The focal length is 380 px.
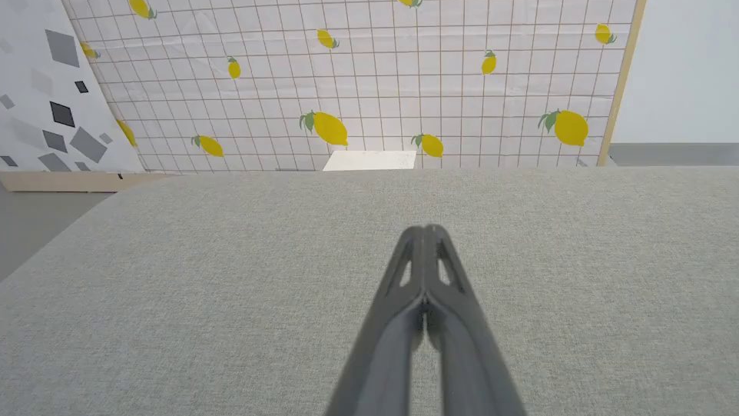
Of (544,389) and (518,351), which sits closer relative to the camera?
(544,389)

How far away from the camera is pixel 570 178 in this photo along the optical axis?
0.36 metres

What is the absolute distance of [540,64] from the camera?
71.4 cm

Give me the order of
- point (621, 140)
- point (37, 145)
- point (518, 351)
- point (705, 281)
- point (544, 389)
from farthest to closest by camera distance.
point (37, 145)
point (621, 140)
point (705, 281)
point (518, 351)
point (544, 389)

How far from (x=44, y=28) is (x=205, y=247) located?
86.0 cm

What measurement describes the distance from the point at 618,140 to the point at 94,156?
1.35 metres

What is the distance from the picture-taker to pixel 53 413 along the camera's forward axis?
0.23m

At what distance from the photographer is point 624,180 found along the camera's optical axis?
346 millimetres

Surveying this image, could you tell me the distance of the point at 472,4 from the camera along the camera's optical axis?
0.68m

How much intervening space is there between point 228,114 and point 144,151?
0.871ft

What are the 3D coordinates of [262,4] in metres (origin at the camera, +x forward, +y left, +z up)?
(0.752, 0.203, 0.390)

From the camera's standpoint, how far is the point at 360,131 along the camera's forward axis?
0.87 m

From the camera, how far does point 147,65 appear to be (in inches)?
34.13

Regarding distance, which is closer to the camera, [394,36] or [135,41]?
[394,36]

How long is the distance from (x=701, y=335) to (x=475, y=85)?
2.131ft

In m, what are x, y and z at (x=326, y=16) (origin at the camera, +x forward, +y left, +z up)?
(0.743, 0.082, 0.367)

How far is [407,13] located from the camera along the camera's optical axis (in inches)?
28.12

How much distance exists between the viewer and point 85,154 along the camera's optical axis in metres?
1.03

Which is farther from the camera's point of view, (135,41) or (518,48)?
(135,41)

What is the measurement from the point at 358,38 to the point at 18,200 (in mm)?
1078

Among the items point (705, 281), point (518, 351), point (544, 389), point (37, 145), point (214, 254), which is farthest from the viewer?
point (37, 145)

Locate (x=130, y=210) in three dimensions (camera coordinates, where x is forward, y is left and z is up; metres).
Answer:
(0.424, 0.250, -0.002)

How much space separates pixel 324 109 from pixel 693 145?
0.95 metres
